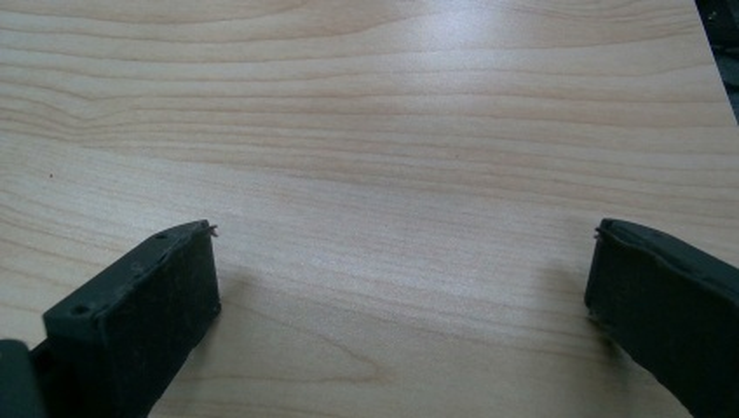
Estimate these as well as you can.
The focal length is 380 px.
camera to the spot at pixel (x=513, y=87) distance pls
15.0 centimetres.
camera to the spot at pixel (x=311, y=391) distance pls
10.4 centimetres.
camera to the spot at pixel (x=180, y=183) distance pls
13.5 centimetres.
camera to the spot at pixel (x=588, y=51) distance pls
15.7 centimetres.
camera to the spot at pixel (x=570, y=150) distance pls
13.6 centimetres.
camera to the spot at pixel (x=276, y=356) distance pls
10.9 centimetres.
